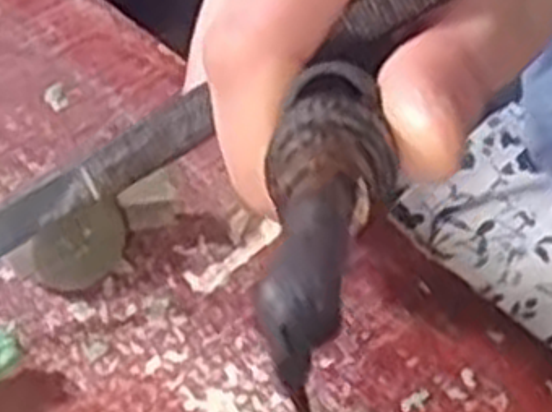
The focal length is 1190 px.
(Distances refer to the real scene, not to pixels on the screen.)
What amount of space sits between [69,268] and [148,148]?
3.0cm

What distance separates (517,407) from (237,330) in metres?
0.05

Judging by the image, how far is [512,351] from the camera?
219mm

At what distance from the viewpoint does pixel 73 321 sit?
8.74 inches

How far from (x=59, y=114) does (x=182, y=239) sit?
4.7 centimetres

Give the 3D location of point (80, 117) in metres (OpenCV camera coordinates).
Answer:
(-0.043, -0.019, 0.260)

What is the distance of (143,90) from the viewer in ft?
0.87

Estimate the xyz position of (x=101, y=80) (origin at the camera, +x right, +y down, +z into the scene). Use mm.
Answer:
(-39, -28, 268)

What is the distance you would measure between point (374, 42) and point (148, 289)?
63 millimetres

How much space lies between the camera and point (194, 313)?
224 millimetres

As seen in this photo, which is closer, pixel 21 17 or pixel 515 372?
pixel 515 372

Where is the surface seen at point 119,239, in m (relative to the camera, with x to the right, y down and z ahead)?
(-0.030, 0.006, 0.227)

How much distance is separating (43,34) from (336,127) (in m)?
0.13

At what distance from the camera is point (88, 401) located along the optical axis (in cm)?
21.0

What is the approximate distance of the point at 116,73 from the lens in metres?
0.27

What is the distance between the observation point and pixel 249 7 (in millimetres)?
197

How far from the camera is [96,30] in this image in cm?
28.0

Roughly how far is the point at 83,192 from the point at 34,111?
0.187 feet

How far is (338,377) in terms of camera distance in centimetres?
21.4
